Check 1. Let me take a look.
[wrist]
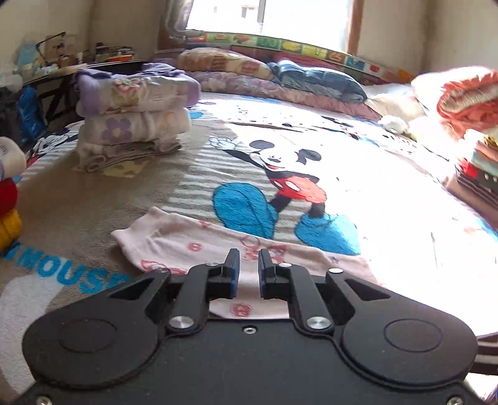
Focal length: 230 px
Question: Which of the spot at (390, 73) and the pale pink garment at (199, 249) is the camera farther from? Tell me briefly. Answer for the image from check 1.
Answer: It would be the spot at (390, 73).

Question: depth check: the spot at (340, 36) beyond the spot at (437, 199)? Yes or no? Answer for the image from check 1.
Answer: yes

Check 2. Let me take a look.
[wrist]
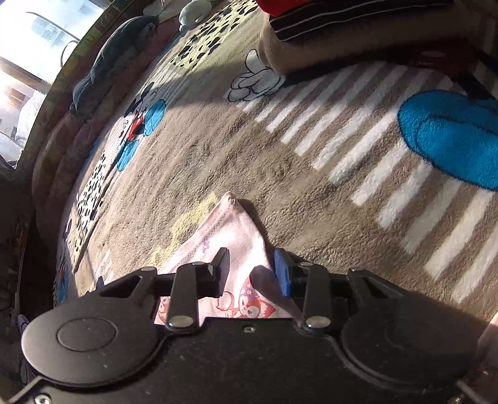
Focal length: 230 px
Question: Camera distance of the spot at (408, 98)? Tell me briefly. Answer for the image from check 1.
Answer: About 105.6 centimetres.

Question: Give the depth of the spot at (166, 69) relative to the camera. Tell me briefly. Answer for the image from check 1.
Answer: About 42.2 centimetres from the camera.

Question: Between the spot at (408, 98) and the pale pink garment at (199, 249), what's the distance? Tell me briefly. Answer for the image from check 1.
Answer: Somewhere around 146.9 centimetres.

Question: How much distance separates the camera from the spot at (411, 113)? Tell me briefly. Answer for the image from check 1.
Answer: That's 104.6 centimetres.

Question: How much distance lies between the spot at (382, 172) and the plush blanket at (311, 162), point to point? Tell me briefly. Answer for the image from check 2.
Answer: Around 5.6 centimetres, point to point.

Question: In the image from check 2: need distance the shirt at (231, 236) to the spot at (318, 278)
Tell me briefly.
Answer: Just about 11.1 centimetres.

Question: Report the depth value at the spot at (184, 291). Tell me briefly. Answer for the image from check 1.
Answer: About 7.8 centimetres from the camera.

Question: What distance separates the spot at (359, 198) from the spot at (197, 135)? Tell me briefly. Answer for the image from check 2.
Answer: ~21.1 centimetres

